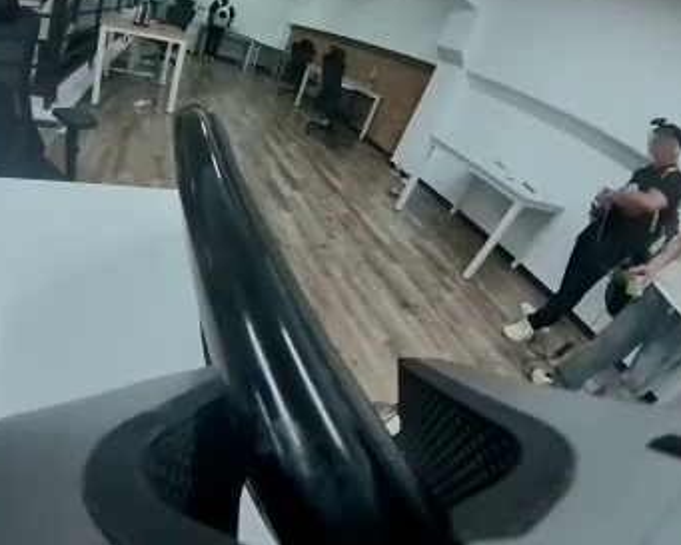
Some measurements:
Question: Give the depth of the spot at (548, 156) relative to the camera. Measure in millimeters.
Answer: The spot at (548, 156) sits about 2436 millimeters away.

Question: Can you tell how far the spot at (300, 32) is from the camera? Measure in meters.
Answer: Depth: 5.135 meters.

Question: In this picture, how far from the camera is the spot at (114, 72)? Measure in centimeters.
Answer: Estimated at 281.7 centimeters.

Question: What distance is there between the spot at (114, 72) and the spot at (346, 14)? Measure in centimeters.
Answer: I'd say 410.7 centimeters.

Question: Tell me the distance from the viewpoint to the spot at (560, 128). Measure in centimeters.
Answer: I'd estimate 229.5 centimeters.

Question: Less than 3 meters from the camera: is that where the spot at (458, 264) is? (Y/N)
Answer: Y

